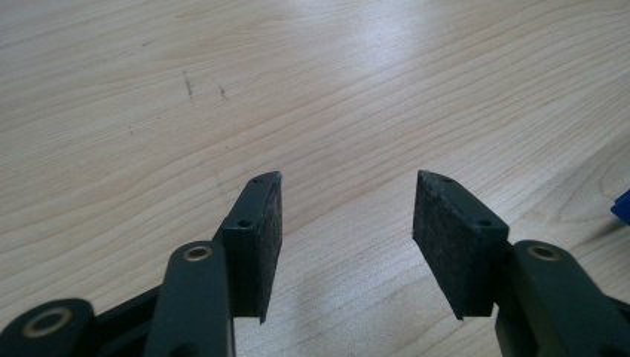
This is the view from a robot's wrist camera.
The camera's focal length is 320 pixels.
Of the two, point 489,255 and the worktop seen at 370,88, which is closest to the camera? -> Point 489,255.
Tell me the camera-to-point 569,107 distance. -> Approximately 7.2 inches.
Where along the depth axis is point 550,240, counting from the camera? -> Approximately 5.6 inches.
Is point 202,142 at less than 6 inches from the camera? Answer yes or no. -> No.
